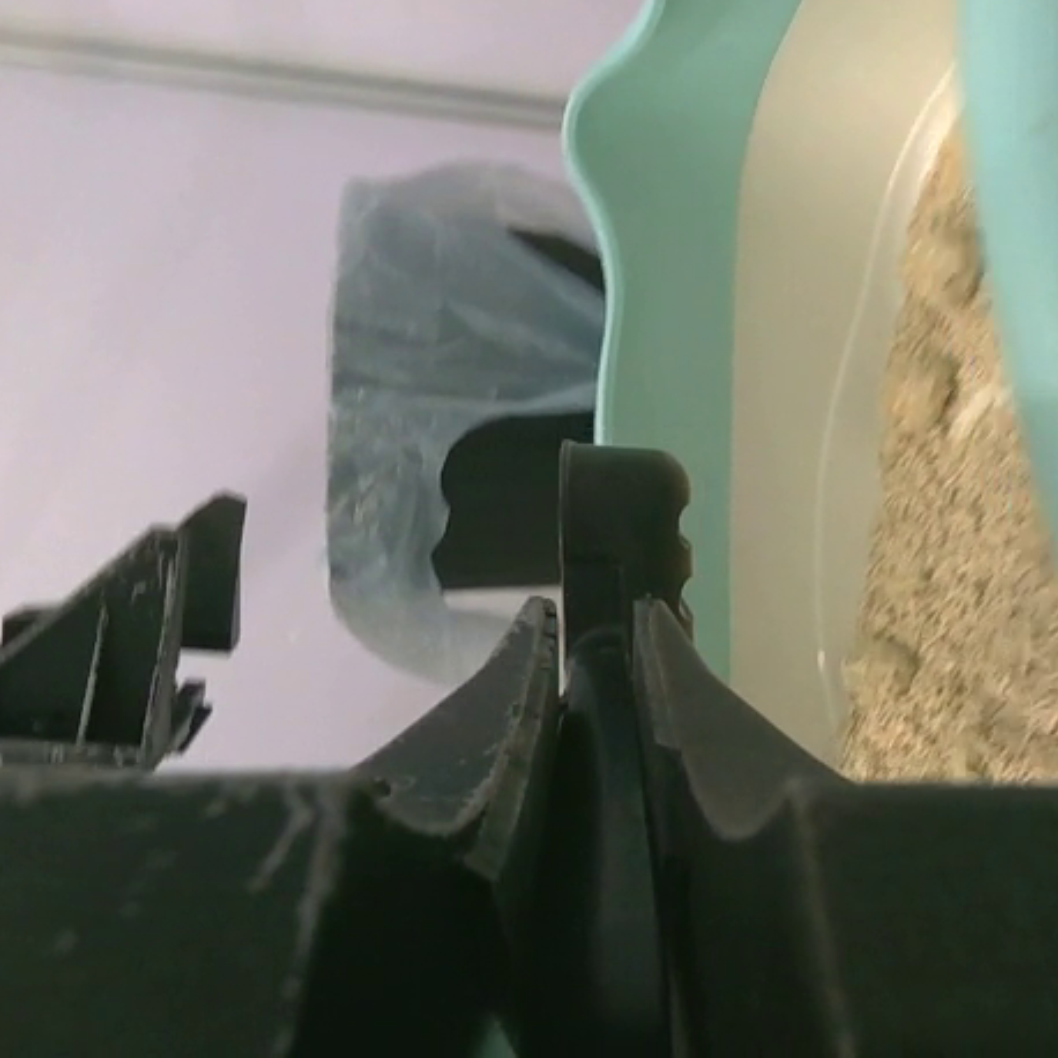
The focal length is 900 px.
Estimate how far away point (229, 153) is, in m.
0.850
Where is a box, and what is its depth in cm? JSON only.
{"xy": [677, 248], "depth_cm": 39.5}
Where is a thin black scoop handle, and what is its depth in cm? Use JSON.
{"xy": [617, 516], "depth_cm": 17.8}
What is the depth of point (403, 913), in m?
0.048
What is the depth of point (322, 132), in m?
0.869
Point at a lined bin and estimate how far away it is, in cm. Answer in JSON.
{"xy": [421, 343], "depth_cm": 39.5}
